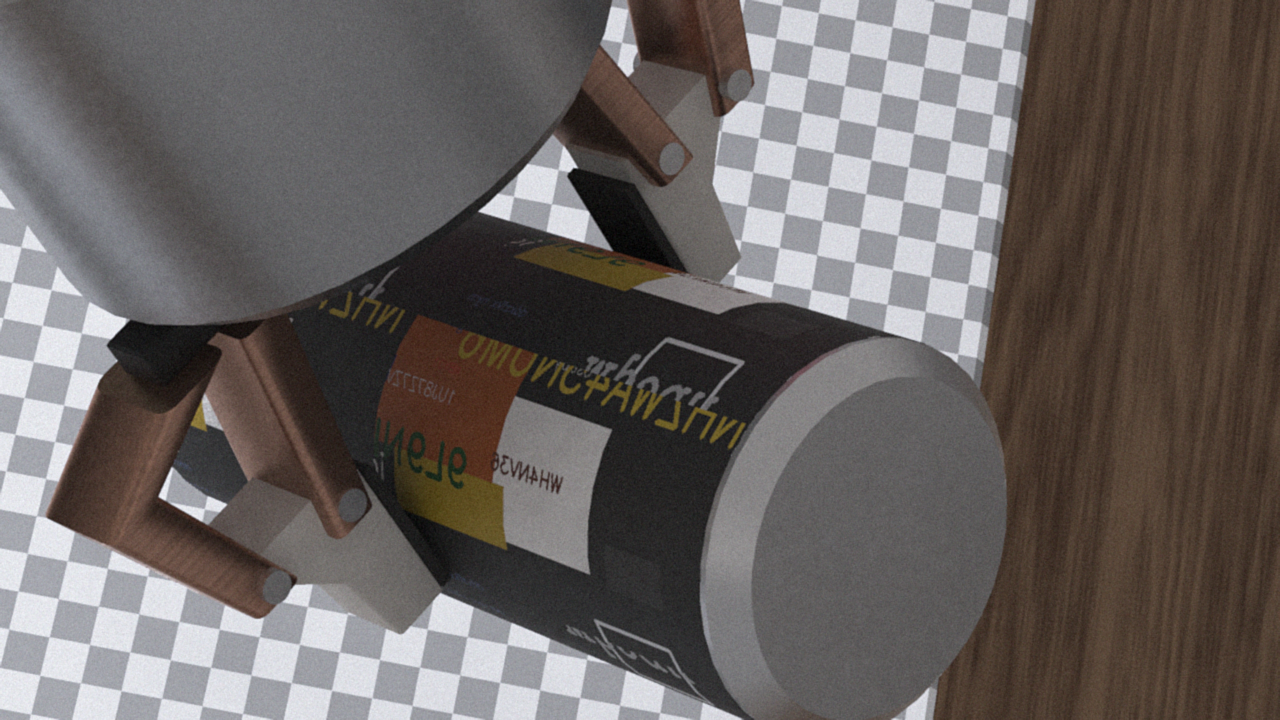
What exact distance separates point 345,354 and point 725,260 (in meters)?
0.056

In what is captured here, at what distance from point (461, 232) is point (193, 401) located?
0.065 metres

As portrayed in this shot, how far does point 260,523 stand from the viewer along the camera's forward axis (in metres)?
0.504

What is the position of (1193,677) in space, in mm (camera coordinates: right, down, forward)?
(227, 130, 1580)

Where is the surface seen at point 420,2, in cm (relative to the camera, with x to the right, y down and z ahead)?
(-2.6, -4.2, 45.3)

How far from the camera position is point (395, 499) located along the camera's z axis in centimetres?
51.2

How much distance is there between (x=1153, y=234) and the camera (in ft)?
5.432

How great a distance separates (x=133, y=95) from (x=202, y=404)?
111mm

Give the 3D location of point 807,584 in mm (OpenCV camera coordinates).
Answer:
(21, 28, 479)

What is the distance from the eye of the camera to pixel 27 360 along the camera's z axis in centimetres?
84.6

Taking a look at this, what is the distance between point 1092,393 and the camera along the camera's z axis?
63.95 inches

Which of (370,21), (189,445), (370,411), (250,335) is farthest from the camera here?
(189,445)

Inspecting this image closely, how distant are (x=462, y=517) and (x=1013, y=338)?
3.727ft

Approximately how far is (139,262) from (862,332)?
91 millimetres

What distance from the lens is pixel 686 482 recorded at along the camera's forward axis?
0.476 metres

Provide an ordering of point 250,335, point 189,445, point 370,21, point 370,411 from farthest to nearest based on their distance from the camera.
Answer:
point 189,445 > point 370,411 > point 250,335 > point 370,21

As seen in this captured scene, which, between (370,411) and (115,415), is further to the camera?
(370,411)

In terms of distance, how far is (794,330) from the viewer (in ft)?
1.600

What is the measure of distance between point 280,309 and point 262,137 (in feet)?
0.088

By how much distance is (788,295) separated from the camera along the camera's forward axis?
87.0cm

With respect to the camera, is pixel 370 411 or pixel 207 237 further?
pixel 370 411

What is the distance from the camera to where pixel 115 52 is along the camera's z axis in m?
0.444

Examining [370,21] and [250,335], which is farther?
[250,335]
